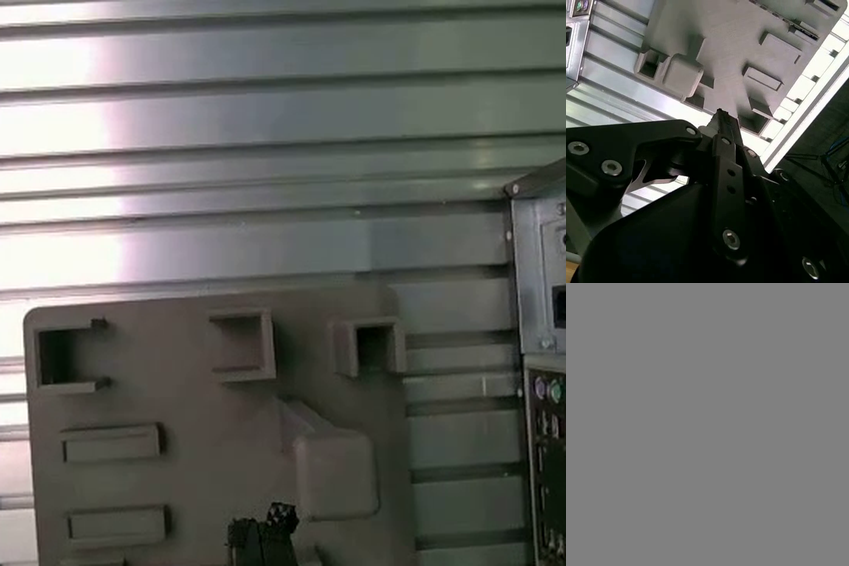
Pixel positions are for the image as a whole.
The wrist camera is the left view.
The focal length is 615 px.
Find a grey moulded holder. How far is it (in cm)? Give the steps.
Pixel: (193, 393)
Edge pixels: (30, 463), (408, 430)
Size in the image = √((408 − 30)² + (463 − 430)²) = 379 px
Actual size ≈ 21.9 cm
Depth = focal length × actual size ÷ size in the image = 615 × 21.9 ÷ 379 = 35.5 cm
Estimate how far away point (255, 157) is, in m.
0.369
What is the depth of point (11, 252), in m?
0.364
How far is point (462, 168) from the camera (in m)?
0.370
